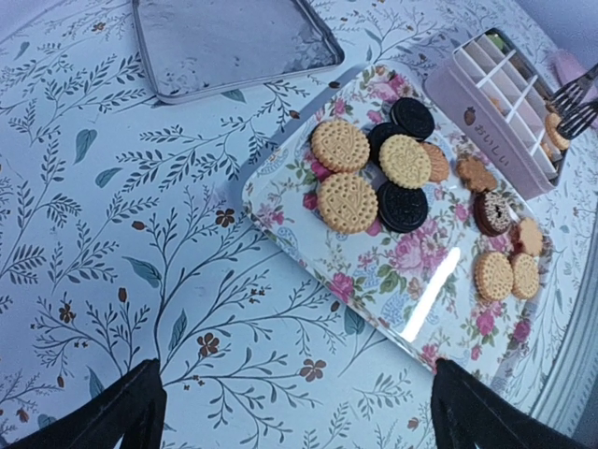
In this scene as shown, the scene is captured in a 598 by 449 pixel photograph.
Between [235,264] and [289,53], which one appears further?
[289,53]

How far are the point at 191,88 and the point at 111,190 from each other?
10.6cm

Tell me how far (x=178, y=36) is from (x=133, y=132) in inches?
4.39

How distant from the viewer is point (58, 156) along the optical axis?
0.204 meters

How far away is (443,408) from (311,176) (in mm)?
193

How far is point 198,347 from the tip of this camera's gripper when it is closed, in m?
0.128

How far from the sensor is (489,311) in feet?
0.840

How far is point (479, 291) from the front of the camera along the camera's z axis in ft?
0.830

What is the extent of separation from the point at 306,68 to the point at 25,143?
10.43 inches

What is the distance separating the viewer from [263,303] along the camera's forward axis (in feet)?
0.709

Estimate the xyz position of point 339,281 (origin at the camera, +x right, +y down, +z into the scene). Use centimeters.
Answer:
(3.2, 4.4, 23.0)

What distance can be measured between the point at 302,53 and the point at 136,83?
0.157 metres

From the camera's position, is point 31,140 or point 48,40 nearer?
point 31,140

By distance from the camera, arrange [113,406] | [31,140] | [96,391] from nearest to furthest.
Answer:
[113,406] < [96,391] < [31,140]

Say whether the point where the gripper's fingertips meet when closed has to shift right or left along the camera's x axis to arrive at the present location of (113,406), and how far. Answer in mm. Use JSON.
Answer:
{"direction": "left", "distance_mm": 47}

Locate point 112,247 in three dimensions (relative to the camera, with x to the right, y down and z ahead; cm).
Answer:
(-13.0, 1.9, 20.0)

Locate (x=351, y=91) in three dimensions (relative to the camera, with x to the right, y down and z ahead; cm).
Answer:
(5.1, -11.8, 27.3)

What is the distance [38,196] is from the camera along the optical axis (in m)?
0.193

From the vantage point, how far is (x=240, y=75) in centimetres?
25.8

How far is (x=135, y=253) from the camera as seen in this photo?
0.666ft

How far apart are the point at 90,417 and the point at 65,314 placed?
169mm

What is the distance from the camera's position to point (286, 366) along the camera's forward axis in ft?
0.681

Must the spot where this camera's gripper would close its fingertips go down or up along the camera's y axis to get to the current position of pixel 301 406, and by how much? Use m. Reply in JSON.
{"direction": "down", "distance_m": 0.081}

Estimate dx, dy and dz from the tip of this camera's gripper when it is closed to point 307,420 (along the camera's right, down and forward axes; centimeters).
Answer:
(0.8, 9.2, 10.6)

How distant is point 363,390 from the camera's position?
21.5 cm

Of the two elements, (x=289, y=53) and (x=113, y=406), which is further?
(x=289, y=53)

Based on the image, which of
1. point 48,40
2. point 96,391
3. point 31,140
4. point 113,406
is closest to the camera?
point 113,406
